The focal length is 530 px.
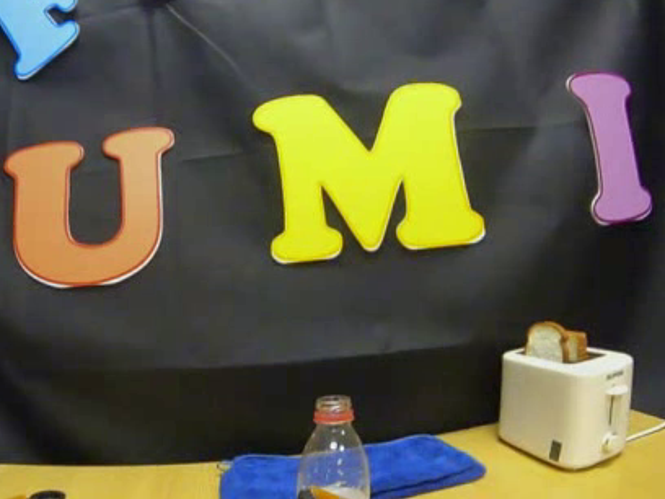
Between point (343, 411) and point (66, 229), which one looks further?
point (66, 229)

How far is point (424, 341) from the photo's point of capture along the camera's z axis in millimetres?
765

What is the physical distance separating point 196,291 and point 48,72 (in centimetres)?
54.1

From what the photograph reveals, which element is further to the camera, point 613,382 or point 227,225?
point 227,225

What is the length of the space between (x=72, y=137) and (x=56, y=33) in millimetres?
272

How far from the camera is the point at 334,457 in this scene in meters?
0.338

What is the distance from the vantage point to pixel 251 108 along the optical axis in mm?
795

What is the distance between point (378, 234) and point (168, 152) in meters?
0.355

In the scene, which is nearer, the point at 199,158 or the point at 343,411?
the point at 343,411

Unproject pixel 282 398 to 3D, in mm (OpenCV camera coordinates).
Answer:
(-66, 248, 739)

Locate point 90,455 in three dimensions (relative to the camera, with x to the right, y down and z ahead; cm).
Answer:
(-37.0, 37.7, 70.4)

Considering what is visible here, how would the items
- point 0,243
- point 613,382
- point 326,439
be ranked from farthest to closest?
point 0,243 > point 613,382 > point 326,439

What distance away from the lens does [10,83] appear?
78.7 cm

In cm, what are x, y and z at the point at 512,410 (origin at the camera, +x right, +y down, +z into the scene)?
(28.3, 25.7, 72.1)

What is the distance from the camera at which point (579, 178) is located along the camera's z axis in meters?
0.818

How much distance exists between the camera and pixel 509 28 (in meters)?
0.863

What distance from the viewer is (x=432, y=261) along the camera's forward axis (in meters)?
0.783

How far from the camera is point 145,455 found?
0.715 meters

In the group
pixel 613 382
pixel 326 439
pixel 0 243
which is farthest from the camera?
pixel 0 243

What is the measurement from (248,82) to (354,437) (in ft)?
2.165

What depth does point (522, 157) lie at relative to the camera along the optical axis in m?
0.823

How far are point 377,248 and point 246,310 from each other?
0.218 m

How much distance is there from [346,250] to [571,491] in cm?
49.1
